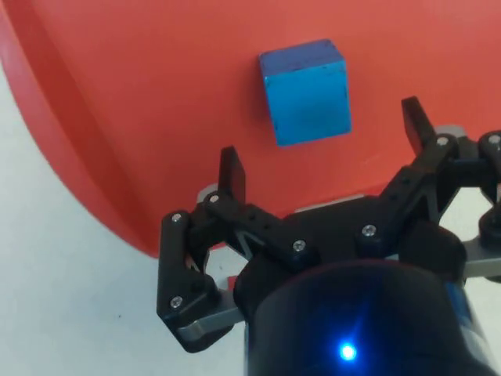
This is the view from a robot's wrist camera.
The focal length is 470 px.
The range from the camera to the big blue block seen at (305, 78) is 29 centimetres.
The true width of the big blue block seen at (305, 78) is 5 centimetres.
